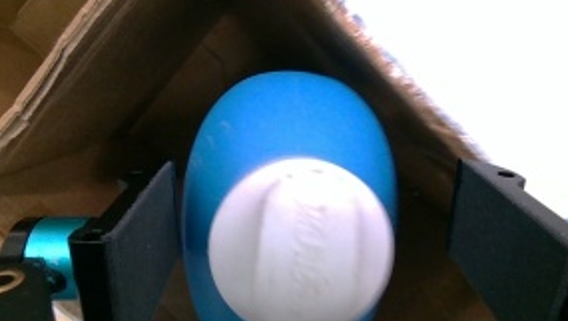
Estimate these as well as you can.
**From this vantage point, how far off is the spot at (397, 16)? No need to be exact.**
261 mm.

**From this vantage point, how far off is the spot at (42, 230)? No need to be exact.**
79 mm.

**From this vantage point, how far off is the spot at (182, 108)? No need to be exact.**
258 mm.

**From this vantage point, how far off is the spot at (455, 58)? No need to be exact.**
265 mm.

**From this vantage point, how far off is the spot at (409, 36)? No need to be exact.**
263 mm.

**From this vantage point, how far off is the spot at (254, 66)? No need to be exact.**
254 mm.

